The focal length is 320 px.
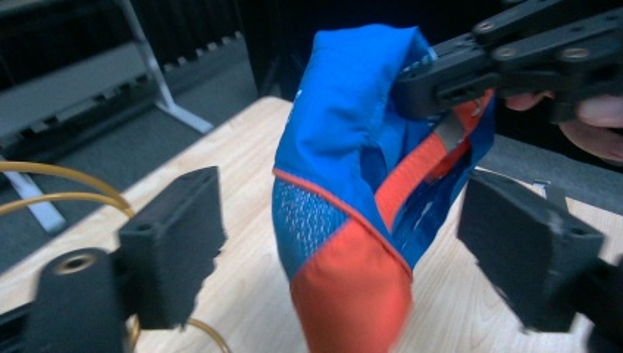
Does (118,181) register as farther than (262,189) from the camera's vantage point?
Yes

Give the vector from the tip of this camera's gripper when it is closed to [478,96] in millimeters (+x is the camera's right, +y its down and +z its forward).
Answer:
(63, -42, 25)

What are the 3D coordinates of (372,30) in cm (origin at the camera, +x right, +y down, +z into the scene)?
(2.7, -6.4, 14.0)

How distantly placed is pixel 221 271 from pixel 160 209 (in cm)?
31.6

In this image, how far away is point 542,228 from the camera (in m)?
0.07

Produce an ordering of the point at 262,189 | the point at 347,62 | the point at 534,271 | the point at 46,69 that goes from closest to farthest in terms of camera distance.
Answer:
the point at 534,271 < the point at 347,62 < the point at 262,189 < the point at 46,69

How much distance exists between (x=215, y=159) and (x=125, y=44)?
1.43 m

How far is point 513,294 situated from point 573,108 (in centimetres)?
8.9

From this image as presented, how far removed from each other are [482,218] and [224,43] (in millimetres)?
2709

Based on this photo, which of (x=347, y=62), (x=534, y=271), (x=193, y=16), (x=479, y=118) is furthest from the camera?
(x=193, y=16)

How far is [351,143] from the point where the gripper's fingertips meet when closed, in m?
0.02

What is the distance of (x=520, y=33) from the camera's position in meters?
0.15

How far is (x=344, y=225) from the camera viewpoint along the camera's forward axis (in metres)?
0.10

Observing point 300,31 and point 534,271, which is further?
point 300,31

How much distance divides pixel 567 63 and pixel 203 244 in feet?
0.43

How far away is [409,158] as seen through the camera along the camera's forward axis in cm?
16.0

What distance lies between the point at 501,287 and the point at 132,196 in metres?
0.49

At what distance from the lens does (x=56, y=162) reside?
1.55 metres

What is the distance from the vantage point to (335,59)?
13.1 centimetres

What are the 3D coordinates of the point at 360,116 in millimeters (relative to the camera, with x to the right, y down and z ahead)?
(19, -23, 123)

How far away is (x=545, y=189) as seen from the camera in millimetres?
412

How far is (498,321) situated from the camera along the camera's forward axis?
30.1 centimetres

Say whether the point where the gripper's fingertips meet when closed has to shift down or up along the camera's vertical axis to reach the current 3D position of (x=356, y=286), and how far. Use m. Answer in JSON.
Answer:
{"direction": "down", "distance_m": 0.026}

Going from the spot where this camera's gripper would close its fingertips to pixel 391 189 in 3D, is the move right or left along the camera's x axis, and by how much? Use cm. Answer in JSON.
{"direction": "right", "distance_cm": 2.8}

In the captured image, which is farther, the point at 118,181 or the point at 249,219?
the point at 118,181

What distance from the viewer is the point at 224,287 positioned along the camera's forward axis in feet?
1.15

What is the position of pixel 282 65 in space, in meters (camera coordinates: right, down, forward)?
(-0.132, -0.512, 1.467)
